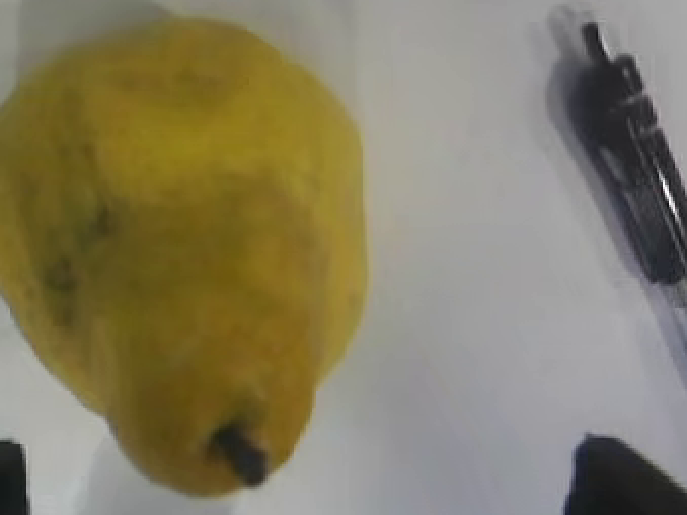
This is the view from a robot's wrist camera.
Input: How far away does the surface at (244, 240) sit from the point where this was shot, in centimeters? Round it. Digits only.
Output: 14
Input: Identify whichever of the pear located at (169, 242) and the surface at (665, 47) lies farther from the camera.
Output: surface at (665, 47)
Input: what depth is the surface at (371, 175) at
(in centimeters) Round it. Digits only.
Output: 21
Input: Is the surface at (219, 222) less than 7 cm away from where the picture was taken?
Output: No
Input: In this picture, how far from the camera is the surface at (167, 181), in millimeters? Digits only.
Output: 142
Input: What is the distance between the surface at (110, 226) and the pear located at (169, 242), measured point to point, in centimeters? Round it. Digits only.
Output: 1
